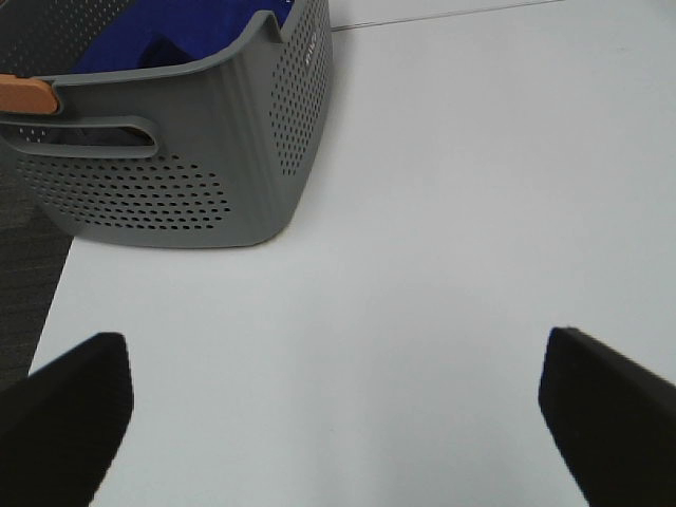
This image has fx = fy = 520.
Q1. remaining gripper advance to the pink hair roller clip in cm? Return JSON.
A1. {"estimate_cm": null}

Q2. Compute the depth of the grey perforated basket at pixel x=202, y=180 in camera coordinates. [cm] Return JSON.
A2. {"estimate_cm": 39.5}

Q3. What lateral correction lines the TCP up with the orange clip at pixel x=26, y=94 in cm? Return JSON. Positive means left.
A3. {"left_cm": 18.9}

